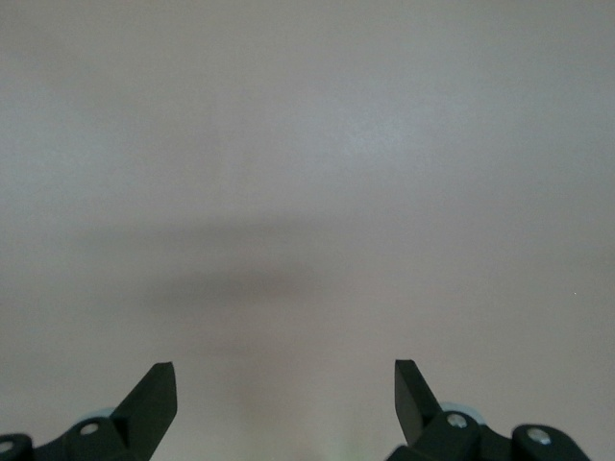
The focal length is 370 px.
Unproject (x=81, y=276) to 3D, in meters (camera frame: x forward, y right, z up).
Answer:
(0.621, -0.385, -0.074)

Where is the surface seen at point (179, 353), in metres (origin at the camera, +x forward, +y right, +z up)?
(0.639, -0.226, -0.211)

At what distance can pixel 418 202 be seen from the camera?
59.0 cm

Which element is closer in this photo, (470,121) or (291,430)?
(470,121)

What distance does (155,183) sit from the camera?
23.44 inches

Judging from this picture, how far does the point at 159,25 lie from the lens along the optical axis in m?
0.558

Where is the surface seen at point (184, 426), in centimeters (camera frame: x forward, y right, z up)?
(66.0, -22.5, -34.9)

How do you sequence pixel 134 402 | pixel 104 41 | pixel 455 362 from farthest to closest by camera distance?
pixel 455 362, pixel 104 41, pixel 134 402

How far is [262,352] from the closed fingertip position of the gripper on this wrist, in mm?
499

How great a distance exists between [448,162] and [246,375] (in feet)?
1.597

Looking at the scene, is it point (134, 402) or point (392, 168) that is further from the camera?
point (392, 168)

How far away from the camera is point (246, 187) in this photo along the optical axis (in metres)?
0.593

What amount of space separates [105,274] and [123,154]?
20.3 cm

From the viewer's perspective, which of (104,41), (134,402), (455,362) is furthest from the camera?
(455,362)

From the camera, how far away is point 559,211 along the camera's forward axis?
0.585 meters

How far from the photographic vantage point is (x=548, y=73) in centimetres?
55.3

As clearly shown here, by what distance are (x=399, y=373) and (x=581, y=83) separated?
24.64 inches

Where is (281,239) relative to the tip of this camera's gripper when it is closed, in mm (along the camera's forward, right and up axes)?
(441, -36, 47)

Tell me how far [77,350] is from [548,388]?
0.817 m

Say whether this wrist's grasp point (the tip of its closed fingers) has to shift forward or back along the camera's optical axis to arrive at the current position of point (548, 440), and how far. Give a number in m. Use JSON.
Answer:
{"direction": "back", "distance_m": 0.071}

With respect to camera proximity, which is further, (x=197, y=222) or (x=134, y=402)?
(x=197, y=222)

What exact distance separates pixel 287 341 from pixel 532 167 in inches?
19.04

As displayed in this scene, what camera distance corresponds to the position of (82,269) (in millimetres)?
620

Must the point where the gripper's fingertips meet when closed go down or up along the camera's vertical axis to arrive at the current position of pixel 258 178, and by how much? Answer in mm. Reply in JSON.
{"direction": "up", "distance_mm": 145}

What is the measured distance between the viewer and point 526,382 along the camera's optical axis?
0.631 meters

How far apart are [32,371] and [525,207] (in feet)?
2.892

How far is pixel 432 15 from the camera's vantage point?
1.790 ft
